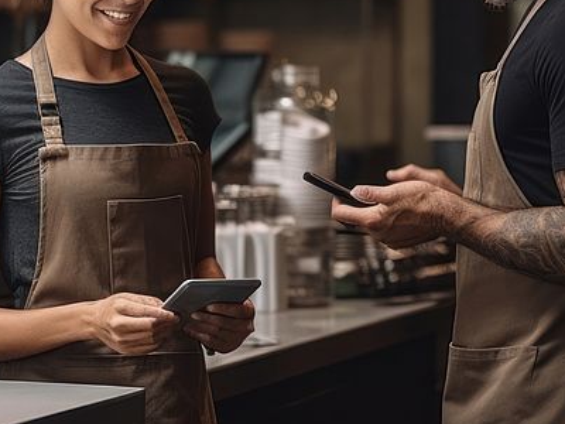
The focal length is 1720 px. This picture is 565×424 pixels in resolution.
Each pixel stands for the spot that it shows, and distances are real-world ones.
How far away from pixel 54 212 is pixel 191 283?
0.88 feet

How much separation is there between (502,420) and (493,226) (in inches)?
10.7

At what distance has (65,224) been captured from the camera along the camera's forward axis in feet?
8.11

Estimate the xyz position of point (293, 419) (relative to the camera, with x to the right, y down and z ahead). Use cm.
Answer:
(2, 39, 330)

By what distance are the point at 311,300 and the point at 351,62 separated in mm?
3754

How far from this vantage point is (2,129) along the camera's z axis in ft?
8.08

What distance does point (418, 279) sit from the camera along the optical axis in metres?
3.95

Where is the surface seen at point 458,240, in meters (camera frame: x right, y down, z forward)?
(0.24, 0.04, 2.38)

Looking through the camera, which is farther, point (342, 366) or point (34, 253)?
point (342, 366)

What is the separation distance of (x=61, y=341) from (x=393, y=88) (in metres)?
5.11

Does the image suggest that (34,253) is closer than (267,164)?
Yes

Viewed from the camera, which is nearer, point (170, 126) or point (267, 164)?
point (170, 126)

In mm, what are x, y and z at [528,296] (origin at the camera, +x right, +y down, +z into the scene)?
(340, 116, 2378)

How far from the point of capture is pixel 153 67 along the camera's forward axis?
2685mm

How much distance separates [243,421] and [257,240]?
0.58 meters

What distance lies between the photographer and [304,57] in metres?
7.47

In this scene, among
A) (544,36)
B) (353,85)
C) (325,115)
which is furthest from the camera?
(353,85)

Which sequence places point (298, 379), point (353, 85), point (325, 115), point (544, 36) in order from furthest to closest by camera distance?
1. point (353, 85)
2. point (325, 115)
3. point (298, 379)
4. point (544, 36)

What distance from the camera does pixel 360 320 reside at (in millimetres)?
3558

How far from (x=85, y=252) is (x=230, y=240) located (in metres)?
1.12

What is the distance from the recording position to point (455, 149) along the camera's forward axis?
4740 millimetres

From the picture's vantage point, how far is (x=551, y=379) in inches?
92.9

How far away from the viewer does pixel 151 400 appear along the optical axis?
249 cm
